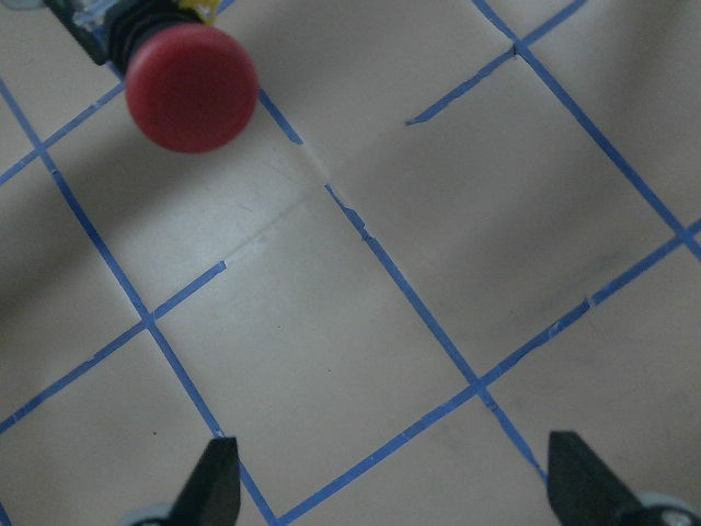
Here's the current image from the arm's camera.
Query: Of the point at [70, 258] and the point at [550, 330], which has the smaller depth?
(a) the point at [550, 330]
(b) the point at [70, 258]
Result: a
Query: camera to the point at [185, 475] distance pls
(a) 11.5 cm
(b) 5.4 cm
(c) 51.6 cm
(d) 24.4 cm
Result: c
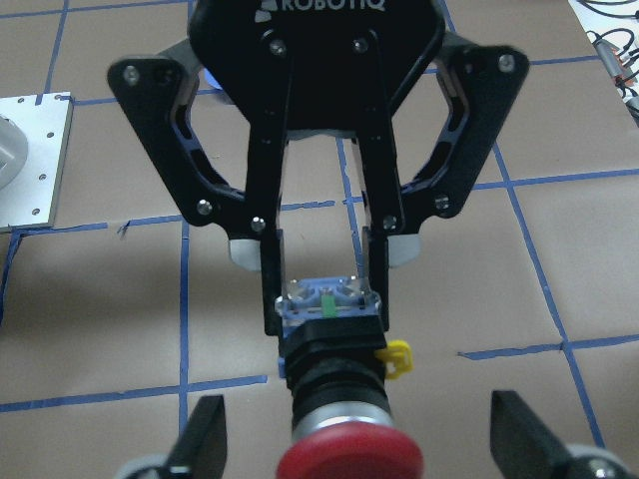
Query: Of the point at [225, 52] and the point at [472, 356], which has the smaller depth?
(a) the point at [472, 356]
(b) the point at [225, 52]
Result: b
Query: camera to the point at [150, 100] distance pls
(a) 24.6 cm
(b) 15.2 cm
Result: b
